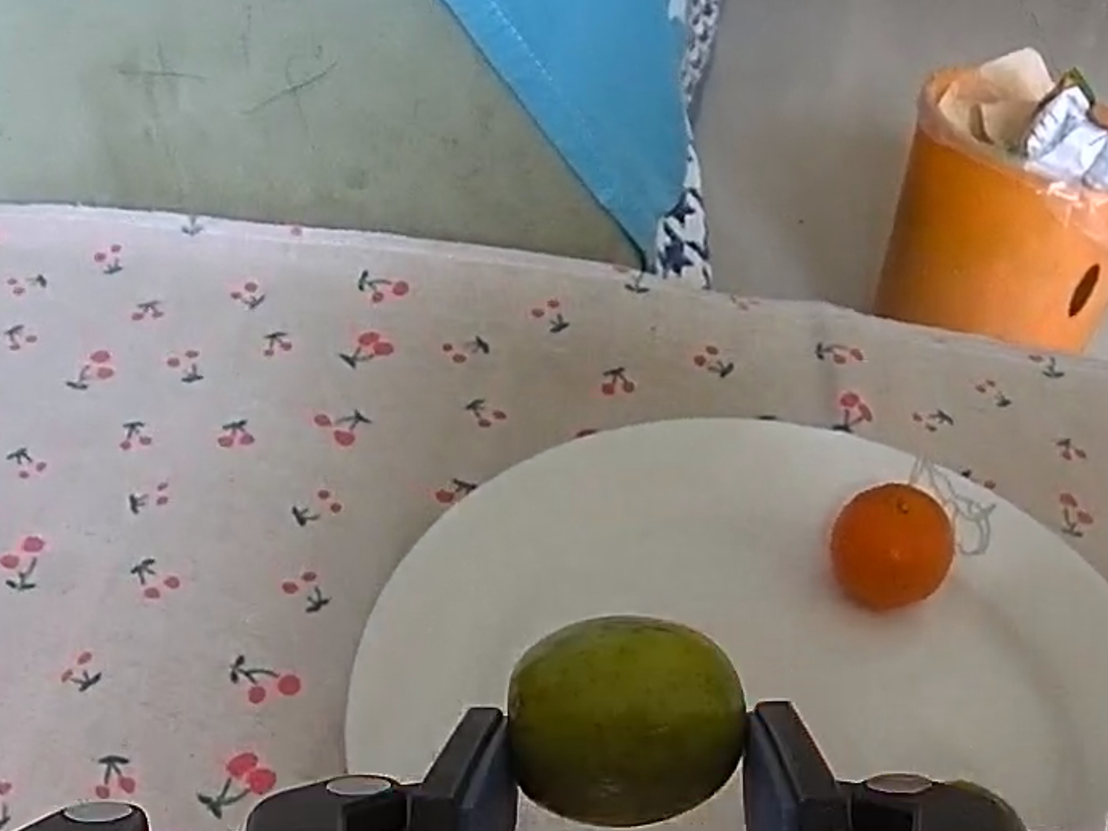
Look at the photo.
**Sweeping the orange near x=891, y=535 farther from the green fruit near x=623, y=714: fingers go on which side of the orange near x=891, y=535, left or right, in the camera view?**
Left

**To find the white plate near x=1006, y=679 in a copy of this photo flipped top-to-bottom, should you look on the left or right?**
Right

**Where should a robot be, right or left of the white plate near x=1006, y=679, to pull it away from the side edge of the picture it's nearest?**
Left

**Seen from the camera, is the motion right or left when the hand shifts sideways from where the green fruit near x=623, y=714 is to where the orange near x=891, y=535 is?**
Right

